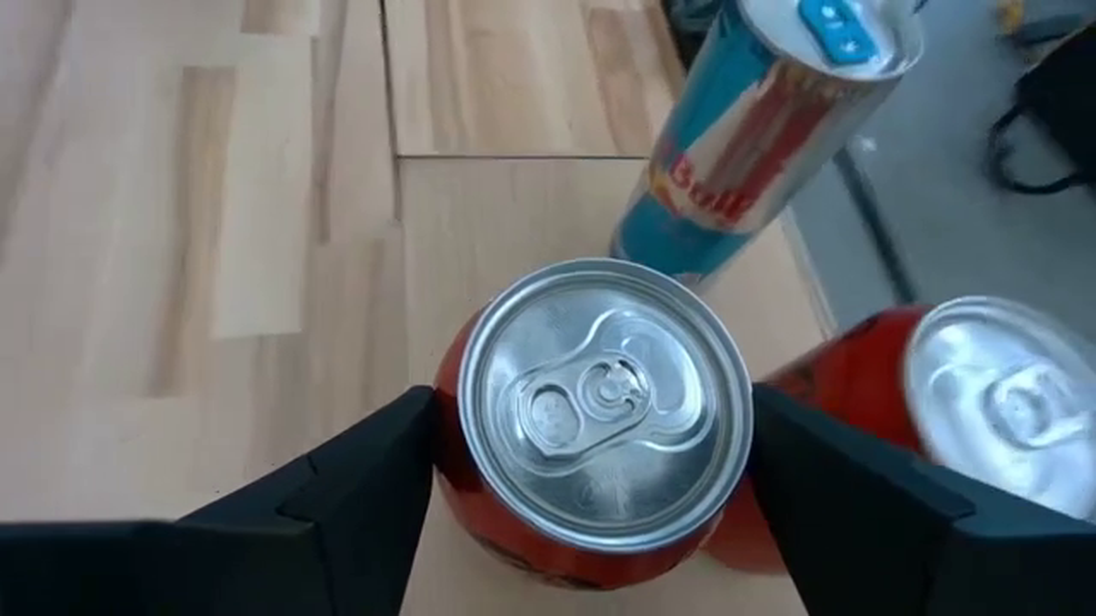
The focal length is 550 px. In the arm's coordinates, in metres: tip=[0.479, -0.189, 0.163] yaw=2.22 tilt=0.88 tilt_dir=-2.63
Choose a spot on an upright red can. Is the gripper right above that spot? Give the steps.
Upright red can: pixel (589, 426)
Where the gripper would land: (596, 405)
Error right in the picture ~ -0.005 m
Error up in the picture ~ -0.008 m
Picture right, in the arm's axes = (cos(yaw), sin(yaw)) = (cos(2.22), sin(2.22)) = (-0.605, 0.797)
Picture up, in the arm's axes = (-sin(yaw), cos(yaw)) = (-0.797, -0.605)
Move = error right * picture right + error up * picture up = -0.005 * (-0.605, 0.797) + (-0.008) * (-0.797, -0.605) = (0.009, 0.001) m
New position = tip + move = (0.479, -0.189) + (0.009, 0.001) = (0.488, -0.188) m
Distance to move = sqrt(0.009**2 + 0.001**2) = 0.009 m
Lined up (within 0.02 m)? 0.009 < 0.02, so yes
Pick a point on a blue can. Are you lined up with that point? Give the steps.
Blue can: pixel (752, 146)
Where the gripper would land: (596, 405)
Error right in the picture ~ 0.051 m
Error up in the picture ~ 0.083 m
Picture right, in the arm's axes = (cos(yaw), sin(yaw)) = (cos(2.22), sin(2.22)) = (-0.605, 0.797)
Picture up, in the arm's axes = (-sin(yaw), cos(yaw)) = (-0.797, -0.605)
Move = error right * picture right + error up * picture up = 0.051 * (-0.605, 0.797) + 0.083 * (-0.797, -0.605) = (-0.097, -0.010) m
New position = tip + move = (0.479, -0.189) + (-0.097, -0.010) = (0.382, -0.199) m
Distance to move = sqrt((-0.097)**2 + (-0.010)**2) = 0.098 m
Lined up (within 0.02 m)? 0.098 >= 0.02, so no
